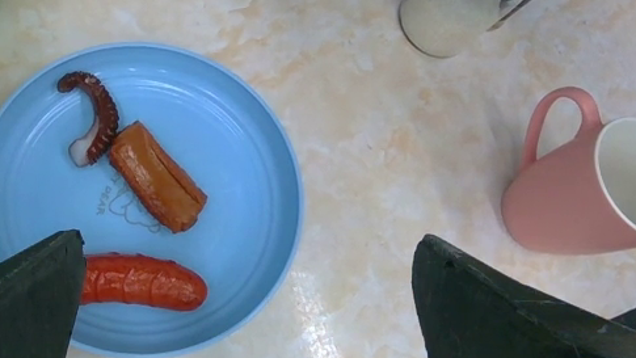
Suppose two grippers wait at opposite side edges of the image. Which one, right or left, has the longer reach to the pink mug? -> Left
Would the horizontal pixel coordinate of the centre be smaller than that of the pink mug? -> Yes
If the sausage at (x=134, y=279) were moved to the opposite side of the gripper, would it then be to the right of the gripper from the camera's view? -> Yes
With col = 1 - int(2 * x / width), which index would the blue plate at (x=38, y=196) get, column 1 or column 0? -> Column 1
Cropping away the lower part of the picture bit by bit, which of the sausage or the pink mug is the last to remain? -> The pink mug
